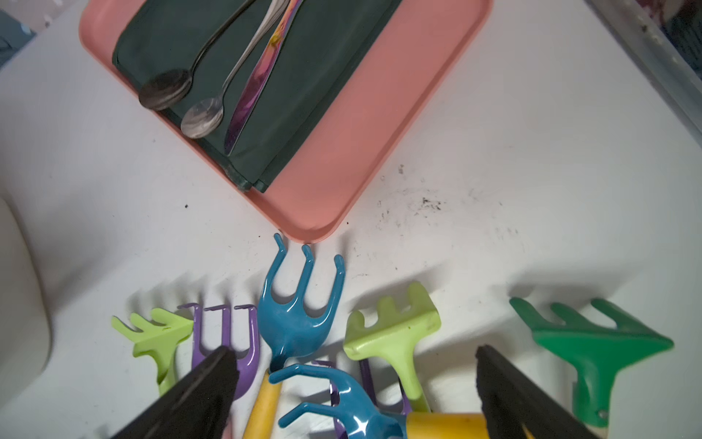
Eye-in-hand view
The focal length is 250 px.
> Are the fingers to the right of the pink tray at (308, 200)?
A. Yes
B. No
A
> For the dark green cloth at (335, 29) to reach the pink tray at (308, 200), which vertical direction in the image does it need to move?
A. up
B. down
B
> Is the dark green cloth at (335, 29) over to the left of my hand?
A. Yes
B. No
A
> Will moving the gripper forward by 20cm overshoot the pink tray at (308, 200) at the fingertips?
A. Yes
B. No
A
